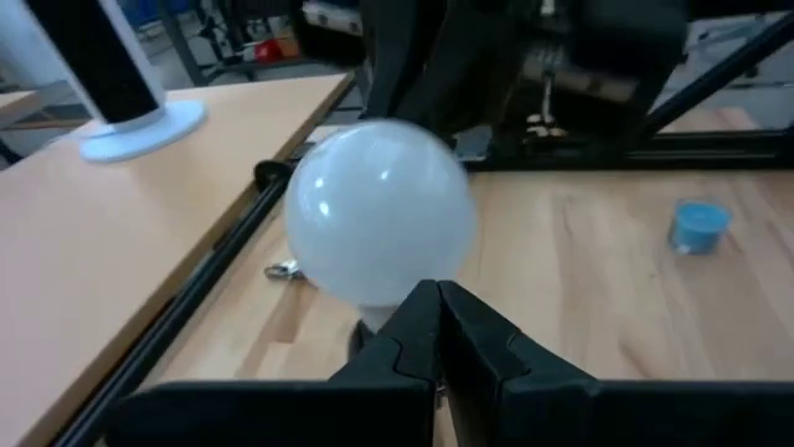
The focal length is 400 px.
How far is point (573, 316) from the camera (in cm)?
40.1
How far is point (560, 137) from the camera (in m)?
0.615
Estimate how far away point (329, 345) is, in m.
0.423
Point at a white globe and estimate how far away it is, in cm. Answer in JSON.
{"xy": [381, 215], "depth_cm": 11.0}
